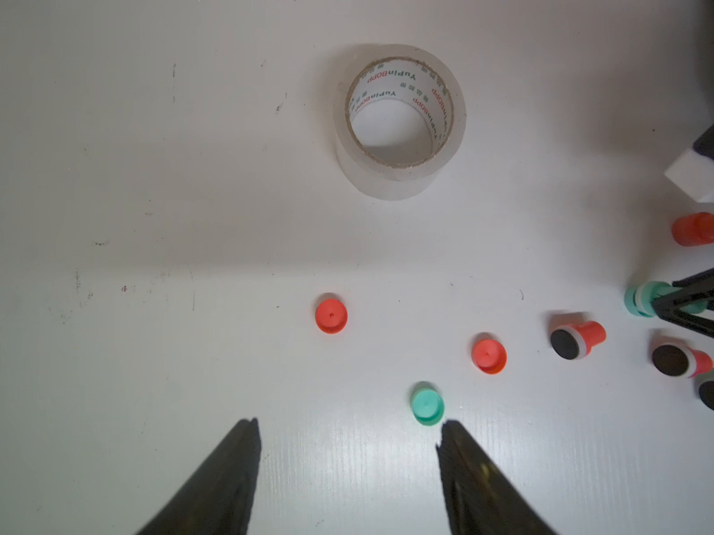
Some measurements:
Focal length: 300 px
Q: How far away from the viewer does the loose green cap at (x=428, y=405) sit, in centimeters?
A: 24.5 cm
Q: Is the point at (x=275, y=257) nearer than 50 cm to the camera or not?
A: Yes
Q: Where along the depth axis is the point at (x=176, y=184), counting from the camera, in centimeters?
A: 25.1 cm
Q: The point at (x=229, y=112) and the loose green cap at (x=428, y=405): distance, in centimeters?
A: 28.7 cm
